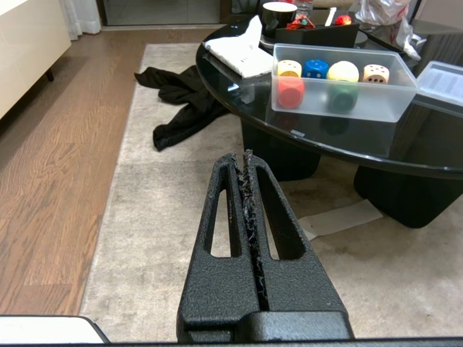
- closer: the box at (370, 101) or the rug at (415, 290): The box
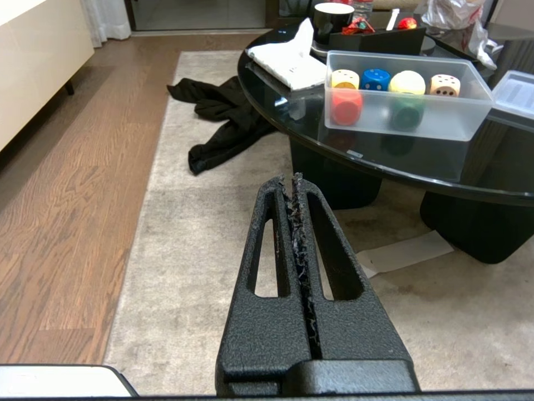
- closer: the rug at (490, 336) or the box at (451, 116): The box
